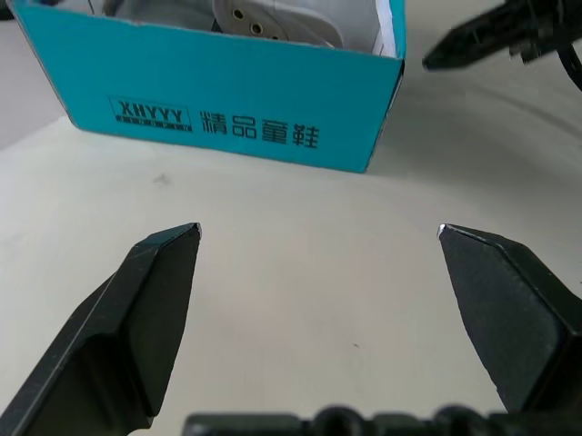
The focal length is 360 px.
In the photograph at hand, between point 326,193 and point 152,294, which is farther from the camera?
point 326,193

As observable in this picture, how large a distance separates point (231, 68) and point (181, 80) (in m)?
0.03

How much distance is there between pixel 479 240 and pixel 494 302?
15 mm

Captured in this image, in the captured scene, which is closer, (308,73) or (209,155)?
(308,73)

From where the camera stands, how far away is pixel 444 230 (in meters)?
0.10

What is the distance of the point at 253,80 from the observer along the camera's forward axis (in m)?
0.20

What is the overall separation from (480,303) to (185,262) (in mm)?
71

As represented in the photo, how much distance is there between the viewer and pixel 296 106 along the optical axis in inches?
8.22

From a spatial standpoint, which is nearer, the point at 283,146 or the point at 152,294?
the point at 152,294

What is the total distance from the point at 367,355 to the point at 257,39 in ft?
0.53

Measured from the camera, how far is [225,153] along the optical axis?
25.0cm

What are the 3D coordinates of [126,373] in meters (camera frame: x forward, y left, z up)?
(0.062, 0.029, -0.028)

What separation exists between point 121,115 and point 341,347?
19.8cm

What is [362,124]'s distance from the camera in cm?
21.1

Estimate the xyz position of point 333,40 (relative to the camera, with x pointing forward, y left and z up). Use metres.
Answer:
(0.254, -0.031, 0.126)

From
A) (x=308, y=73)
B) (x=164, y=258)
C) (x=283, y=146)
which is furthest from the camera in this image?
(x=283, y=146)

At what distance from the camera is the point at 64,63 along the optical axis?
21.0cm

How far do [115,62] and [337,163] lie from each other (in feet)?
0.48

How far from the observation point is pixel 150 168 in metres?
0.24

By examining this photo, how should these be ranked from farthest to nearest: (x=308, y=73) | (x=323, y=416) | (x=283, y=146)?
(x=283, y=146) → (x=308, y=73) → (x=323, y=416)

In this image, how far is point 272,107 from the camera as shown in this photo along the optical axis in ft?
0.70

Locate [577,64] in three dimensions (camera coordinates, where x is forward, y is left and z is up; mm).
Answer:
(254, -207, 109)

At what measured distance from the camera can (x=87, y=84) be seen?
0.22m
